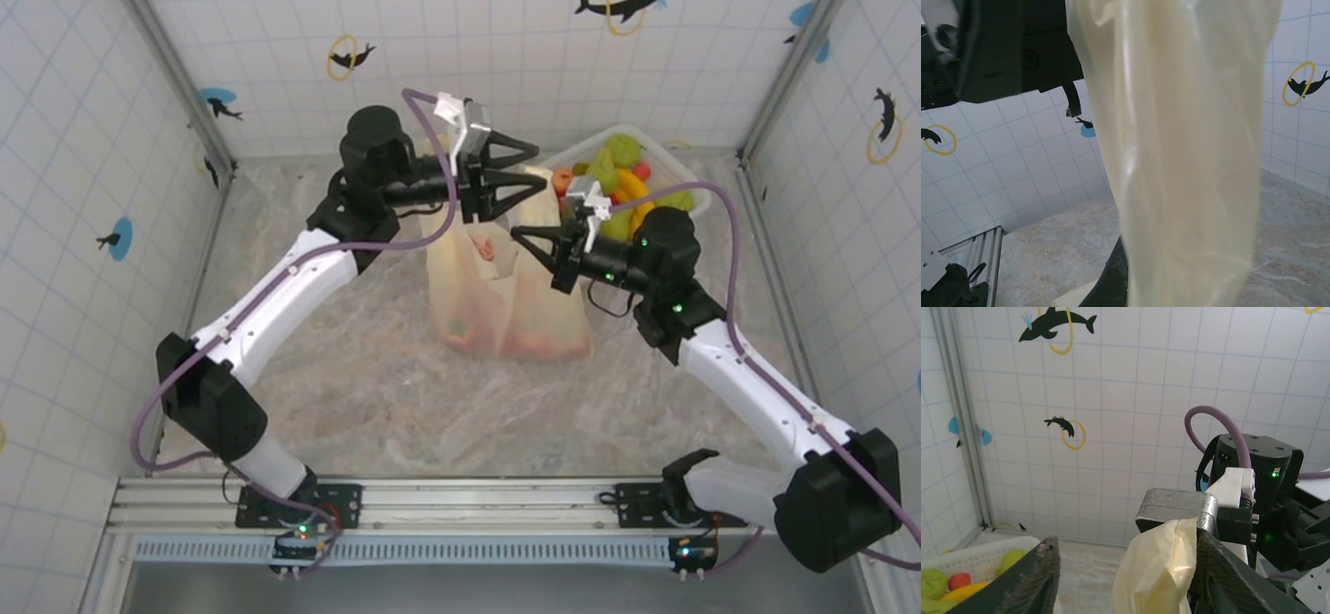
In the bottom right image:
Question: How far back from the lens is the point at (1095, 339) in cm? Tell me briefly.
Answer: Close to 56.9 centimeters.

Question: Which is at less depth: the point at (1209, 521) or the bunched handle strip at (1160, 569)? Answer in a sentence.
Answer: The nearer one is the bunched handle strip at (1160, 569).

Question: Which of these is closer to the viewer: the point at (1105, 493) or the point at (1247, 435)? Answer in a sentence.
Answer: It's the point at (1247, 435).

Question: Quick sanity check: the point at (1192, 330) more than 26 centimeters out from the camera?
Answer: yes

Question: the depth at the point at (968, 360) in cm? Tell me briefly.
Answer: Maybe 61.2 centimeters.

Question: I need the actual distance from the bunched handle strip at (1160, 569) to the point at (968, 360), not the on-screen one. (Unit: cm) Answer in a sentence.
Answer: I'd say 72.0 centimeters.

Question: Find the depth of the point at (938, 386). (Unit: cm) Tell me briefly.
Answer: Somewhere near 58.3 centimeters.

